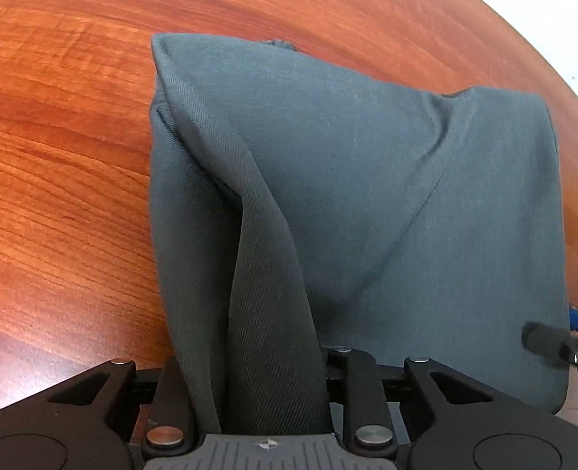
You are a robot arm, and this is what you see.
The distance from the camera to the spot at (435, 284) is 20.1 cm.
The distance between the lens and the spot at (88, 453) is 4.8 cm.
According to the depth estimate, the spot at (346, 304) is 18.0 cm from the camera.
